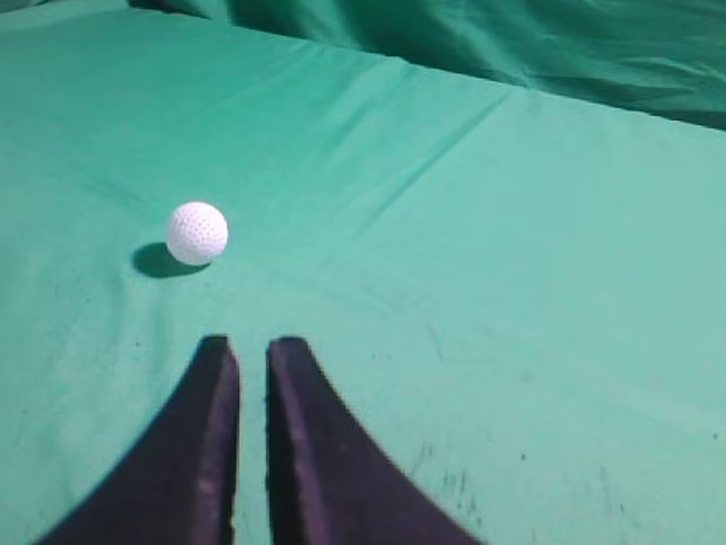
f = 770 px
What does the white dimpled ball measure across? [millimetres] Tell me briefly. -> Just about 37 millimetres.
